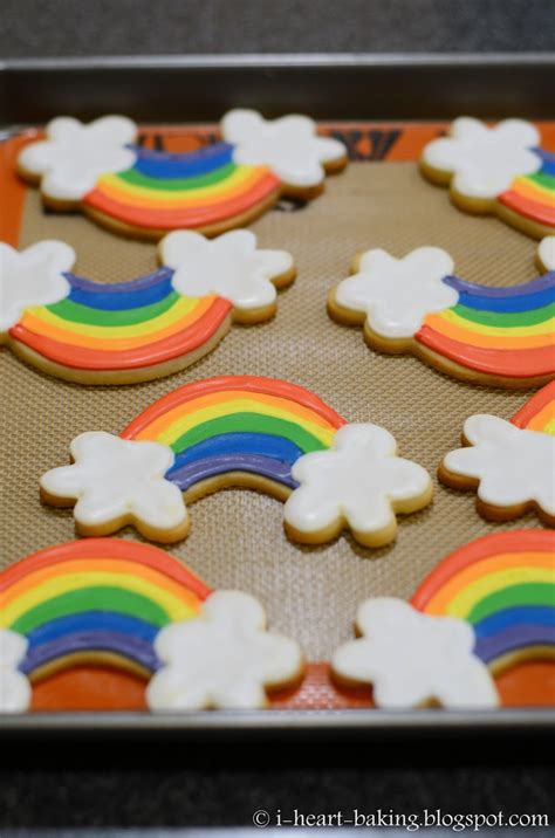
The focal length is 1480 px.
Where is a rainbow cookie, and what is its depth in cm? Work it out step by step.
Location: (241, 457)
Edge pixels: (45, 474), (427, 474)
Apparent span = 427 - 45 = 382 px
Physical span ≈ 10.8 cm
Distance = focal length × physical span / apparent span = 1480 × 10.8 / 382 = 41.8 cm
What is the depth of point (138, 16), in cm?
57.5
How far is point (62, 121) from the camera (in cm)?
51.4
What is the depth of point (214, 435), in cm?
42.5
